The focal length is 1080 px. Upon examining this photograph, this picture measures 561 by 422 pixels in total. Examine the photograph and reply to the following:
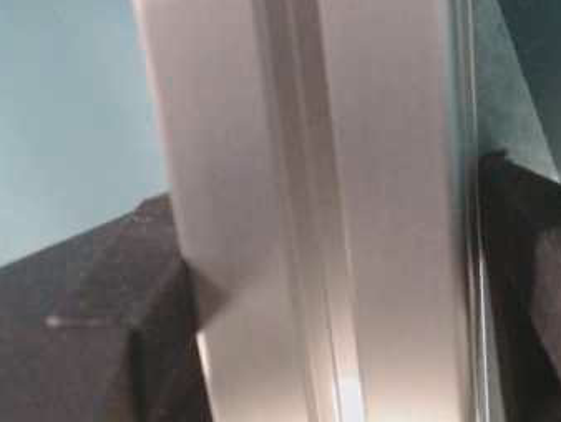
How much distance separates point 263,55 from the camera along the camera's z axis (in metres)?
0.106

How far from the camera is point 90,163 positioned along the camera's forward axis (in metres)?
0.177

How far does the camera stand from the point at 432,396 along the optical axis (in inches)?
4.75

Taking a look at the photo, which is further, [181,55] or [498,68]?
[498,68]

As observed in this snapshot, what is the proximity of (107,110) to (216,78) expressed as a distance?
67 mm

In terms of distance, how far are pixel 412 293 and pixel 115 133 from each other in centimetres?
7.4

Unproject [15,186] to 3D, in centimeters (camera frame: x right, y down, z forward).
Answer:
(-4.4, -0.4, 18.1)

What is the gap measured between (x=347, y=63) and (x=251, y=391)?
0.134 feet

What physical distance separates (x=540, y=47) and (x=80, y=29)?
69 millimetres

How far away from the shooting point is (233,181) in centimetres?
11.2

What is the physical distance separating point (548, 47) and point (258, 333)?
0.065m

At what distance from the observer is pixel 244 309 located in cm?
11.9

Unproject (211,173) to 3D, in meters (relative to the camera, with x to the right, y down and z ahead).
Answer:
(-0.007, -0.004, 0.112)

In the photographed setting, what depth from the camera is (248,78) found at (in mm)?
107

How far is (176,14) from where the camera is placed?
0.346ft

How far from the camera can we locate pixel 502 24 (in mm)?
152

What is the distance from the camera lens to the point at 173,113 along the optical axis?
0.110 metres

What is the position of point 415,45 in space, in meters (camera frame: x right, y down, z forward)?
(0.013, -0.016, 0.103)

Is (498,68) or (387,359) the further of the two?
(498,68)
